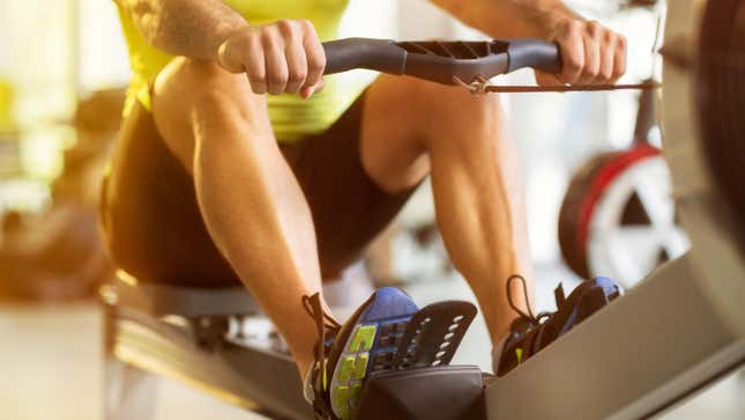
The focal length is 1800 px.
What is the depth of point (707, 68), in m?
1.918
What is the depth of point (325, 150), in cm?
280.2
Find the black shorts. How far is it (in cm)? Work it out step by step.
Pixel: (179, 227)
Endpoints: (103, 213), (412, 190)
Apparent span = sqrt((412 - 103)**2 + (213 - 190)**2) = 310 px
Real span ~ 48.7 cm
Distance from the camera = focal length * real span / apparent span = 1800 * 48.7 / 310 = 282.8 cm
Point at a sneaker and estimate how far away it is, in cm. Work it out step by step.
Pixel: (550, 322)
Endpoints: (492, 358), (612, 280)
Apparent span = sqrt((612 - 492)**2 + (358 - 280)**2) = 143 px
Real span ~ 18.5 cm
Distance from the camera = focal length * real span / apparent span = 1800 * 18.5 / 143 = 232.9 cm
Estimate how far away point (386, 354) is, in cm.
230.8
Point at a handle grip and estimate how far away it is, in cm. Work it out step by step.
Pixel: (441, 57)
Endpoints: (326, 57), (559, 59)
Apparent span = sqrt((559 - 326)**2 + (59 - 57)**2) = 233 px
Real span ~ 29.2 cm
Distance from the camera = focal length * real span / apparent span = 1800 * 29.2 / 233 = 225.6 cm
